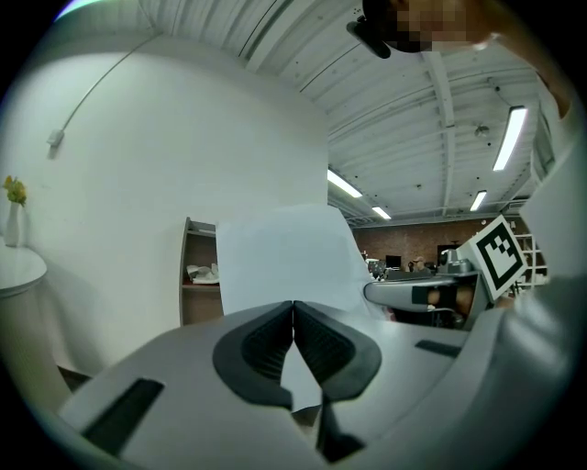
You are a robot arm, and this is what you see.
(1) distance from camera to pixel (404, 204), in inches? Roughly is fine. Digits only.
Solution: 135
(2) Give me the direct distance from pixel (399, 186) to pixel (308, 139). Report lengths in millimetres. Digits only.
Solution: 2806
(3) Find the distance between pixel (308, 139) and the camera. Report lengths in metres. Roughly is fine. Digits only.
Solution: 1.11
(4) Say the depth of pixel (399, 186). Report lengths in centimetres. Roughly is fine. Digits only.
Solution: 266
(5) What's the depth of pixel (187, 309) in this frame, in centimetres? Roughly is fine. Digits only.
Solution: 53
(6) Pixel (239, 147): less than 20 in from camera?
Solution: No.
